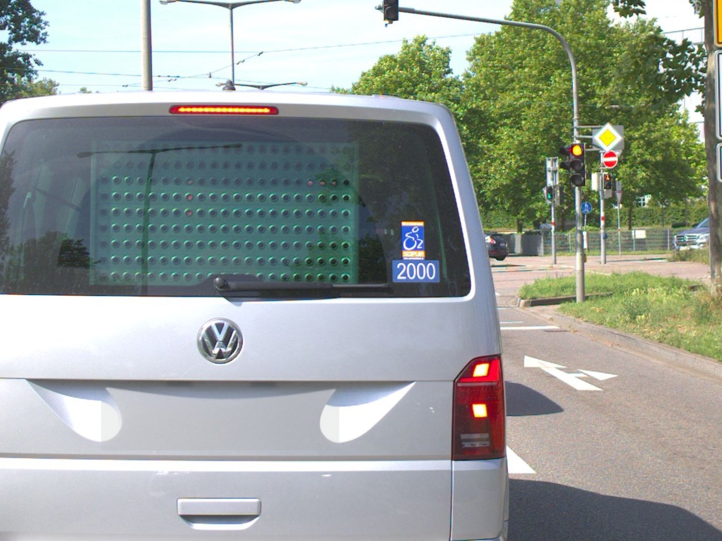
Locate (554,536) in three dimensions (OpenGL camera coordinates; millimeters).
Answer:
(972, -1327, -9050)

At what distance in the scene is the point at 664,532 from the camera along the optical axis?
9.21 meters

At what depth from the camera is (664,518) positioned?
32.1 feet

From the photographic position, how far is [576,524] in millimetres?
9318

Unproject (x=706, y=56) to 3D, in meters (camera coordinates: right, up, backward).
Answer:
(5.29, 3.25, -27.52)

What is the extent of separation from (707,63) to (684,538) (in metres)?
19.3

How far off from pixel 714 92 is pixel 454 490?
22.8 metres

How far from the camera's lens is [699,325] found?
990 inches

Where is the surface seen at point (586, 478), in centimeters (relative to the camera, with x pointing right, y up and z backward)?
(141, -130, -1132)

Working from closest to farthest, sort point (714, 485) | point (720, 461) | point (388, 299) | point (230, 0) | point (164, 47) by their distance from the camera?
point (388, 299)
point (714, 485)
point (720, 461)
point (164, 47)
point (230, 0)

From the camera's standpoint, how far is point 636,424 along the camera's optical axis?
14.3m

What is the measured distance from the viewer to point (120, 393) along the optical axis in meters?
5.34

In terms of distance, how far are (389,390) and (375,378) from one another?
0.07 m

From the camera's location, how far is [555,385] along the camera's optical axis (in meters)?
18.0

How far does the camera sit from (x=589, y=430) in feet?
45.9

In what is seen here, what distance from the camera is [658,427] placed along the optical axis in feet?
46.5

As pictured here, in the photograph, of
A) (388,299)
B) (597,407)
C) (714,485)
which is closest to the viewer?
(388,299)

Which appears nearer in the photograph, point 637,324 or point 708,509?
point 708,509

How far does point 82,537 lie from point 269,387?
0.72 meters

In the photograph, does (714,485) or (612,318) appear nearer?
(714,485)

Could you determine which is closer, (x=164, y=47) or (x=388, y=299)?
(x=388, y=299)

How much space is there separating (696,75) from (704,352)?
300 inches

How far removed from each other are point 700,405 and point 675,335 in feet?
24.4
